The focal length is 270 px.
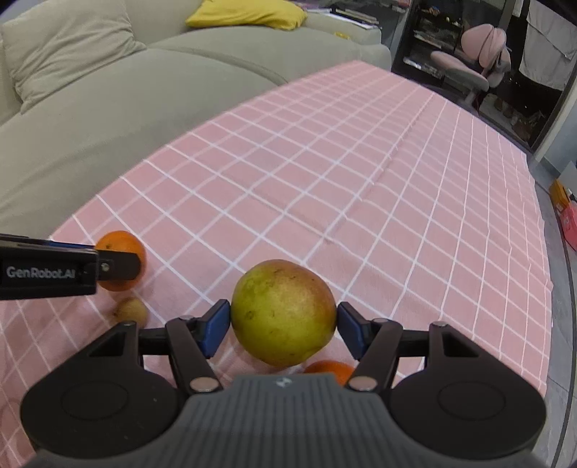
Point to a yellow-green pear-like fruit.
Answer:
[283,310]

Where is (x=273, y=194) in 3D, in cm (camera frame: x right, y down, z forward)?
(-1.3, -5.0, 28.5)

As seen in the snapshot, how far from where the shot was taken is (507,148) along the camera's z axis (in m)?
0.514

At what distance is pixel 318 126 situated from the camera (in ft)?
1.253

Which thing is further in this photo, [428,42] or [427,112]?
[428,42]

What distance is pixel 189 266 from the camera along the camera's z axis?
226 millimetres

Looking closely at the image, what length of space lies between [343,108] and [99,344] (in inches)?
19.19

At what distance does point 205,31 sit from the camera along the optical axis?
2.375 ft

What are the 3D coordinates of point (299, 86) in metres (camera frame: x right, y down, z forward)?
(0.027, -0.314, 0.479)

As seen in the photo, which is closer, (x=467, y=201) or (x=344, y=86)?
(x=467, y=201)

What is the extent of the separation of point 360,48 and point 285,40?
14.96 inches

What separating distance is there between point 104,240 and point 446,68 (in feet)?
6.748

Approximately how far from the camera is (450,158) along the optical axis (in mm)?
396

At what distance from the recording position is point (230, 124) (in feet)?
1.190

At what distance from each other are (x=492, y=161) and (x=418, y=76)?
204.6cm

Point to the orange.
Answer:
[123, 245]

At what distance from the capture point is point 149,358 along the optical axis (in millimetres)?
164

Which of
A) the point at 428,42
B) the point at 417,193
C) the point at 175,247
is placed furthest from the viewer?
the point at 428,42

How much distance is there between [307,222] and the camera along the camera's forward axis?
26.8cm

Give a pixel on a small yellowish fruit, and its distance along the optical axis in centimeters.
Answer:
(132, 311), 17.4 centimeters
